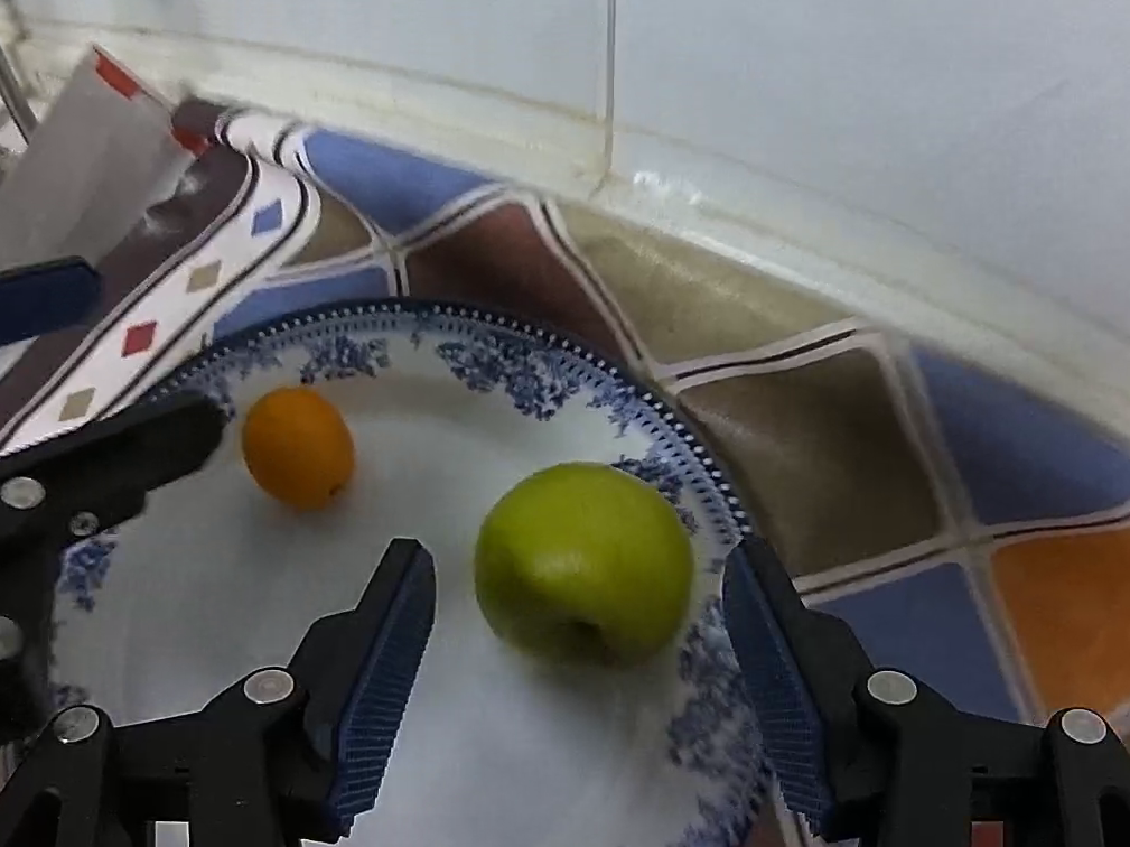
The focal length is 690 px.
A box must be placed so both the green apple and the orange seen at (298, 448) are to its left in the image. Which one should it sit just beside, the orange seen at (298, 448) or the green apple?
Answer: the green apple
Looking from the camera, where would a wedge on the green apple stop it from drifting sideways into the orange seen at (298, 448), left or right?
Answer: left
